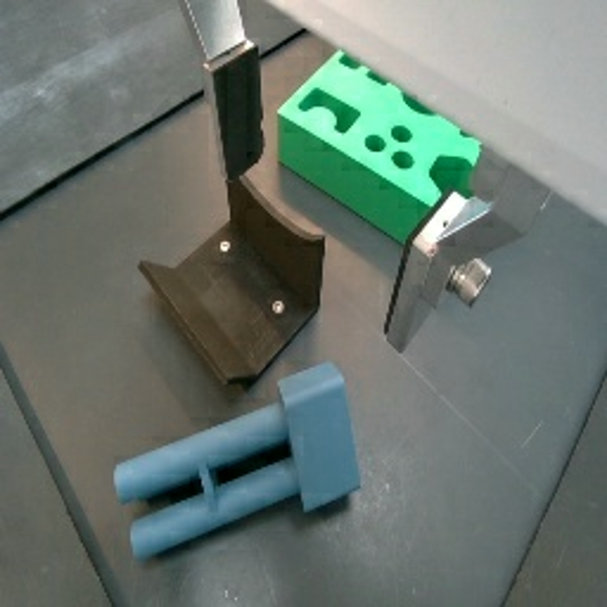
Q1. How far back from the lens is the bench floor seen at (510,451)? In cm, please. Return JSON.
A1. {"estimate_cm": 28.8}

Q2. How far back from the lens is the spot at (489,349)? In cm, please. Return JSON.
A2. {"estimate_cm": 32.8}

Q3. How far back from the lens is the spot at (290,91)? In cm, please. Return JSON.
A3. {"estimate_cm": 49.7}

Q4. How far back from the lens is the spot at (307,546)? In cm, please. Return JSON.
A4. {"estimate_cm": 25.6}

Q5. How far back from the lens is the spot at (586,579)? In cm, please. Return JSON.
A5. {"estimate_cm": 22.1}

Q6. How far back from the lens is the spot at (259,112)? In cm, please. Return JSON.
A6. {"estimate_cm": 16.3}

